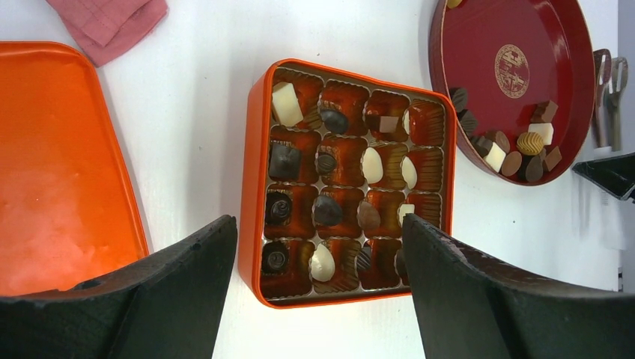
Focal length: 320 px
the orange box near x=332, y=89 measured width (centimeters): 19.0
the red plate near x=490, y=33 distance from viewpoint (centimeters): 40.3
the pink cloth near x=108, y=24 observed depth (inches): 8.9
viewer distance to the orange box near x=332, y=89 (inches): 10.6
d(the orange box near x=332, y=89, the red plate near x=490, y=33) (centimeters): 26.6
